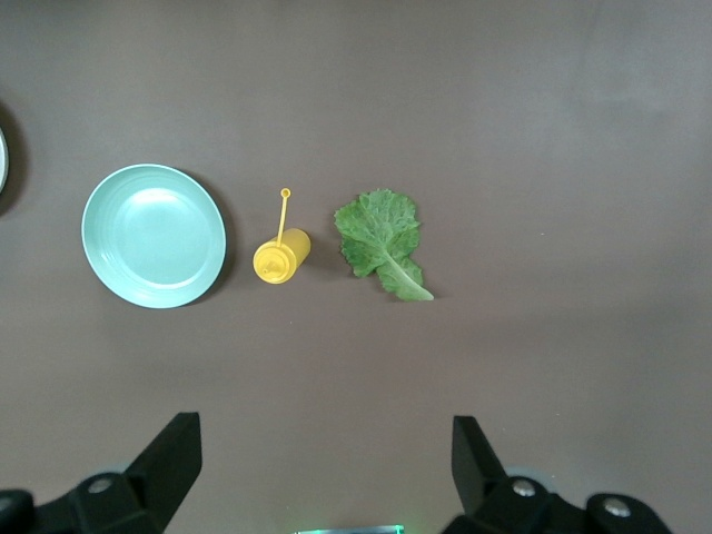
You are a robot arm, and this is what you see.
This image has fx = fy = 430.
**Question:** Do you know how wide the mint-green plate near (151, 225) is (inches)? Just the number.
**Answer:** 7.9

